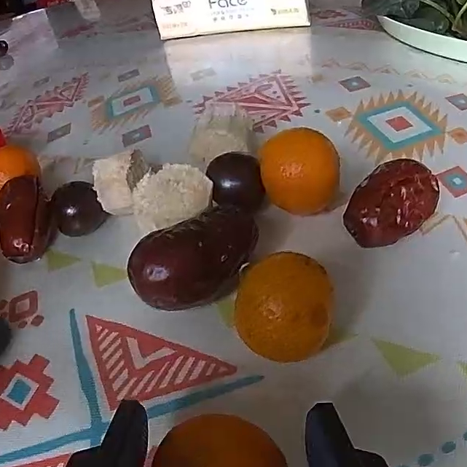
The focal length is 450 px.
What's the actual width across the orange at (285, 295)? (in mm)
Roughly 28 millimeters.

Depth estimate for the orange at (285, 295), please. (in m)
Roughly 0.123 meters.

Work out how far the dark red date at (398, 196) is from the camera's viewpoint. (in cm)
Roughly 15.3 centimeters from the viewpoint.

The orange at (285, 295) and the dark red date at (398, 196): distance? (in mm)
Just about 66 millimeters.

